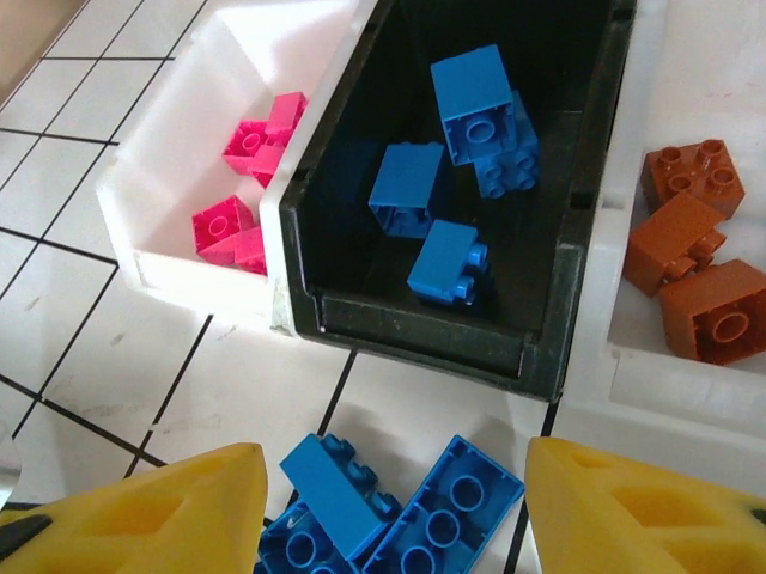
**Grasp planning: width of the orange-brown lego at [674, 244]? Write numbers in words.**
three centimetres

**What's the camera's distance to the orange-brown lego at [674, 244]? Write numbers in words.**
eighteen centimetres

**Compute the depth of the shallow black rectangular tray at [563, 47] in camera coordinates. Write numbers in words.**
twenty-two centimetres

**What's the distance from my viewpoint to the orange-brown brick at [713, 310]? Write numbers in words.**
seventeen centimetres

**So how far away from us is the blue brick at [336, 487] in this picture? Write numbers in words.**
nineteen centimetres

